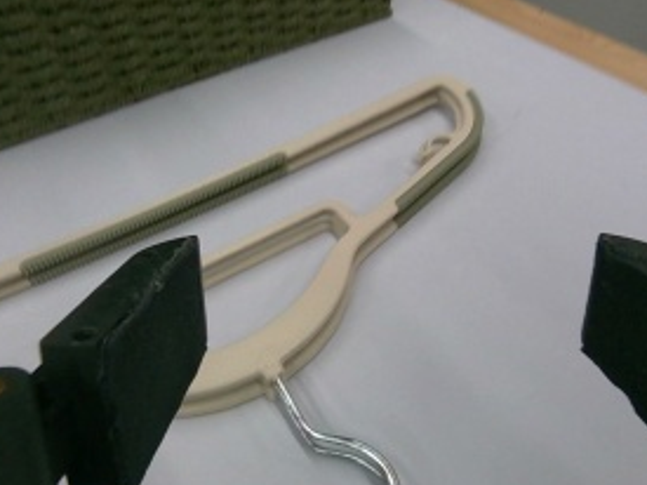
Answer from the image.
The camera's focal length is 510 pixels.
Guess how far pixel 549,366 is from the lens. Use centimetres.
21.9 centimetres
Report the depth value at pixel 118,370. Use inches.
2.7 inches
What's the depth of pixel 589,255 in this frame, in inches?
10.2 inches
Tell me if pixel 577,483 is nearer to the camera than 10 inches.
yes
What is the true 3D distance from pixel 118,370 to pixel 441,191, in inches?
9.8 inches
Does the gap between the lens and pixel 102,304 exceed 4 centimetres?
yes
